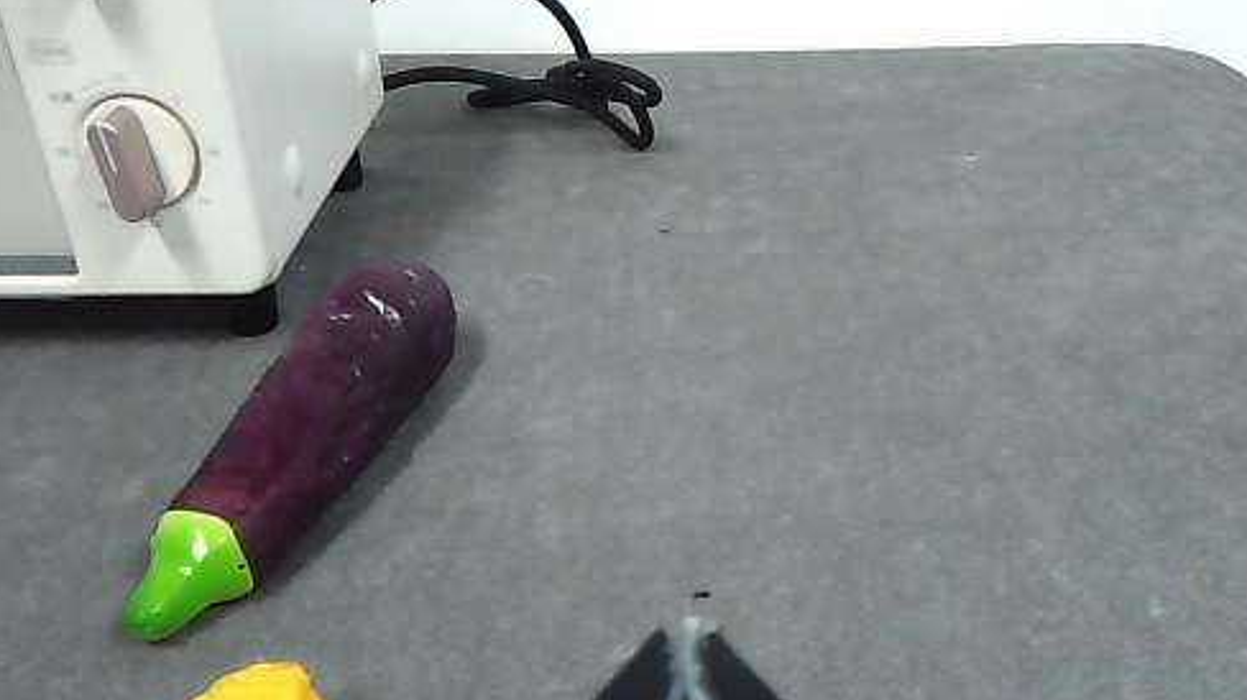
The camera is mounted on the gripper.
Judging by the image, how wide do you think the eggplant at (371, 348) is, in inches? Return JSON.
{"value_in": 1.4}

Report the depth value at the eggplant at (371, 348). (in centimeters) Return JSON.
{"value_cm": 35.7}

